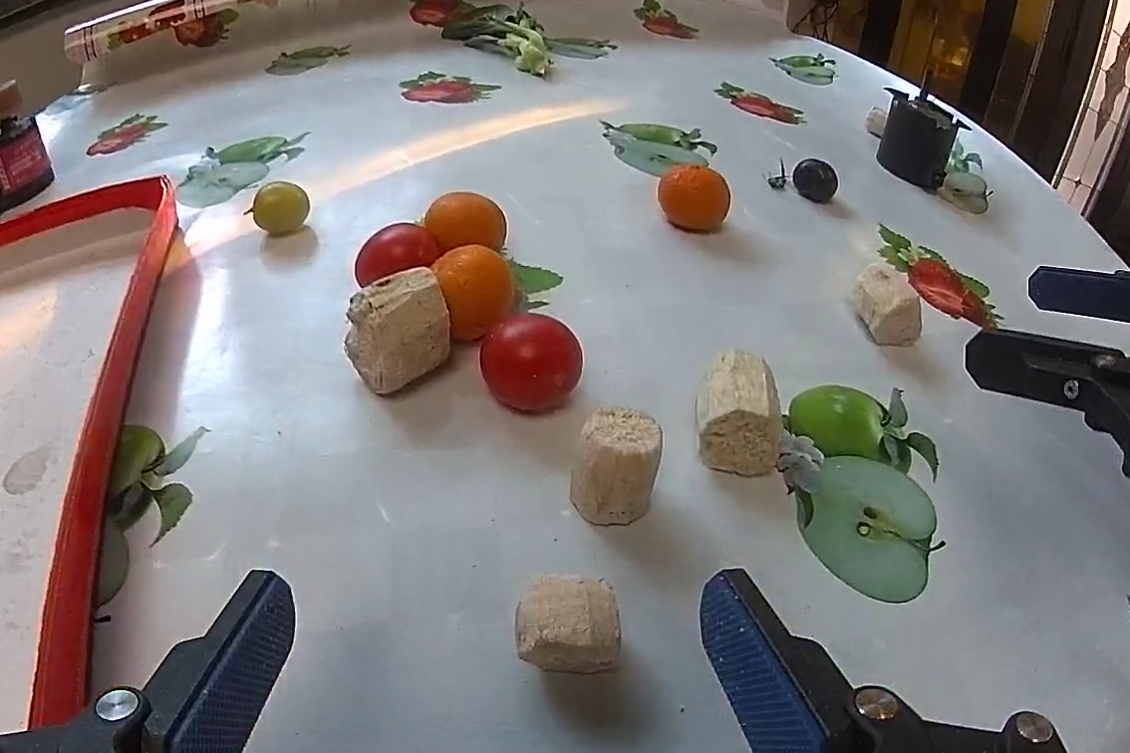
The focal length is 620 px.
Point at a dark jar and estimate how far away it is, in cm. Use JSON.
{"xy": [16, 161], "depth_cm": 31.7}
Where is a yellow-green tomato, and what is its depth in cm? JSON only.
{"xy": [280, 205], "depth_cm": 26.8}
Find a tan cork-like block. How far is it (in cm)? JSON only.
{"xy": [397, 329], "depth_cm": 19.0}
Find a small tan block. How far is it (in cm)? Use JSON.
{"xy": [569, 621], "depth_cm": 13.3}
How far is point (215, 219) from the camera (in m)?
0.29
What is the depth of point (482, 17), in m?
0.51
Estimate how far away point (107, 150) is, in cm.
38.4
